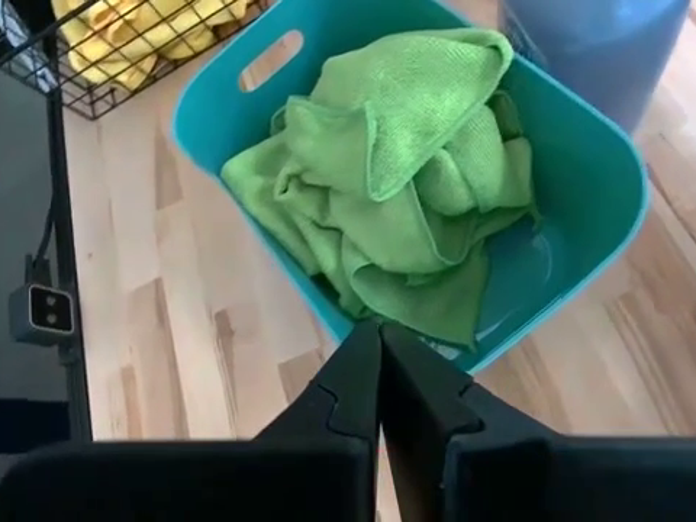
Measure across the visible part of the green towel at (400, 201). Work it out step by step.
True size: about 16.0 cm
Edge pixels: (325, 277), (506, 96)
Size in pixels = sqrt((506 - 325)^2 + (277 - 96)^2) = 256 px
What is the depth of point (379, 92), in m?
0.272
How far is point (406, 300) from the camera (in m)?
0.324
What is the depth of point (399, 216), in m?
0.290
